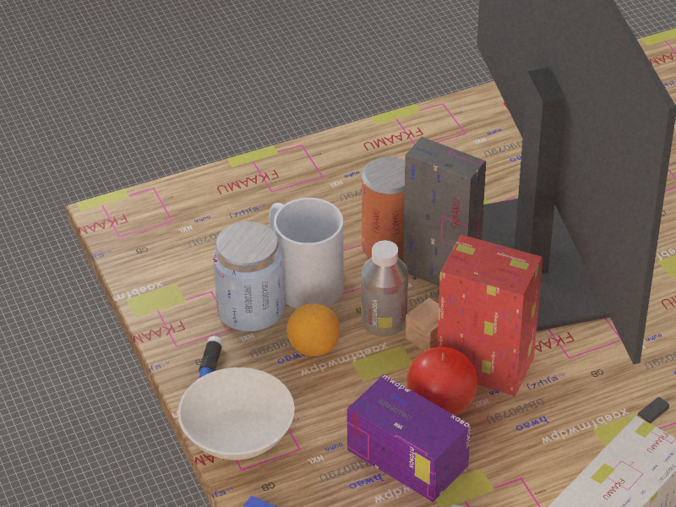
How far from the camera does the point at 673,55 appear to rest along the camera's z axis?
8.695ft

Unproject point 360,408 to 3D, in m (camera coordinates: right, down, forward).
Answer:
(0.024, 0.167, 2.098)

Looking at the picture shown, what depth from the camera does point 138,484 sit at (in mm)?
2907

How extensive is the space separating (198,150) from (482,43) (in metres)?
1.096

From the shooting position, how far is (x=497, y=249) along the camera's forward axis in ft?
7.028

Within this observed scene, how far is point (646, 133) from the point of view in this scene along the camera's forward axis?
1.909 metres

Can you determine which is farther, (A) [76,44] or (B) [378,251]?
(A) [76,44]

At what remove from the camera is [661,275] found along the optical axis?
7.684 feet

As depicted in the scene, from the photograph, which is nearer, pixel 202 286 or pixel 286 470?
pixel 286 470

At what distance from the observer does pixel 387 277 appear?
221.4 cm

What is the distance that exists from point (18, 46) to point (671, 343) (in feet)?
5.922

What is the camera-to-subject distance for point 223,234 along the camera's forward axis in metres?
2.237

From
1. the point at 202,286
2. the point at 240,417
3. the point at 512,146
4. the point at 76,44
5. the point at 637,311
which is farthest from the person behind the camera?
the point at 76,44

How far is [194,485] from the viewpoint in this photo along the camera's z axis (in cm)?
290.5

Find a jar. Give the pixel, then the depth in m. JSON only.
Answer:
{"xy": [248, 276], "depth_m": 2.213}

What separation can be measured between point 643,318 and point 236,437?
471mm

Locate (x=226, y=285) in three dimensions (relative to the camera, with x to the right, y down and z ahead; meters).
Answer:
(-0.128, 0.036, 2.230)

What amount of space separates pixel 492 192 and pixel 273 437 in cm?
49.3

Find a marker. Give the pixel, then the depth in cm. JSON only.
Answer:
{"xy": [210, 356], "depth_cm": 222.8}
